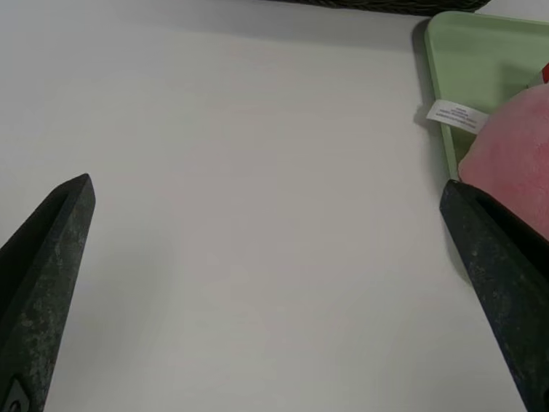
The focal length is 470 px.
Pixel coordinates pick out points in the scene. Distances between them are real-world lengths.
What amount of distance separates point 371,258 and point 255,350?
10.1cm

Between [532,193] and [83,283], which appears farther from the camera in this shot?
[532,193]

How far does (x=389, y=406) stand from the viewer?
0.281 meters

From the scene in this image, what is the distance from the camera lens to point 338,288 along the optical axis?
12.12 inches

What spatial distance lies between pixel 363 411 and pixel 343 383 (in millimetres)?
19

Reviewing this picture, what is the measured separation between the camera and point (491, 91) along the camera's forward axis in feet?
1.355

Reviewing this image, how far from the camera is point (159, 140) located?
0.332 metres

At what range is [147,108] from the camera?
0.343 metres

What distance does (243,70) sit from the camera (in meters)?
0.376

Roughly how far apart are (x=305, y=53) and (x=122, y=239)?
21.9 centimetres

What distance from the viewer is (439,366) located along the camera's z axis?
298 mm

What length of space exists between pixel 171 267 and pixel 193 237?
0.025 metres

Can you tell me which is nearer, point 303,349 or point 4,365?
point 4,365

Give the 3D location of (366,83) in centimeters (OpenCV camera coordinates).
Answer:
(7.4, -10.0, 39.2)

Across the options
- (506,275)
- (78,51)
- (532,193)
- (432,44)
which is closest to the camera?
(506,275)

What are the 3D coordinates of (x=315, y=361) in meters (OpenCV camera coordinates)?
(0.024, 0.093, 0.285)

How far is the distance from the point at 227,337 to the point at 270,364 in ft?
0.097

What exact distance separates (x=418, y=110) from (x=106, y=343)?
292 mm

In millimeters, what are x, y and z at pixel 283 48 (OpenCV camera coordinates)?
(6, -132, 394)

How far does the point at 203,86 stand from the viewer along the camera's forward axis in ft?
1.185

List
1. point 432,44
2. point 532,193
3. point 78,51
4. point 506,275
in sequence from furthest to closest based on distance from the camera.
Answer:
point 432,44, point 78,51, point 532,193, point 506,275

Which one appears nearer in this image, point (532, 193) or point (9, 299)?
point (9, 299)

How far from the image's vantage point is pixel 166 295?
28.4cm
